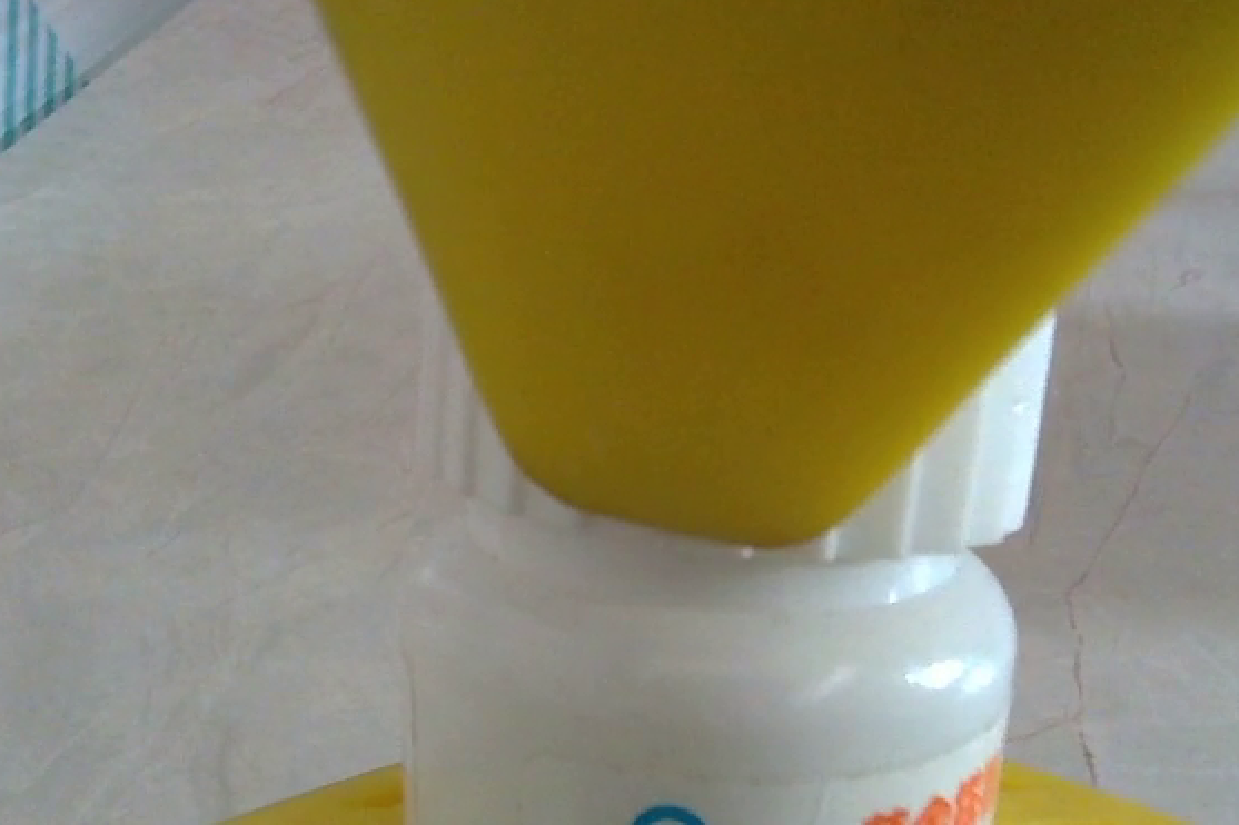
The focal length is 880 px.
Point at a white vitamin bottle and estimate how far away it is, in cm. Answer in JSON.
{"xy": [701, 686], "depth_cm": 5.0}
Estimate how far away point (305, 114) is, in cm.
38.5
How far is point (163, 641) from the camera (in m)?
0.249
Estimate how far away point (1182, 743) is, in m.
0.221
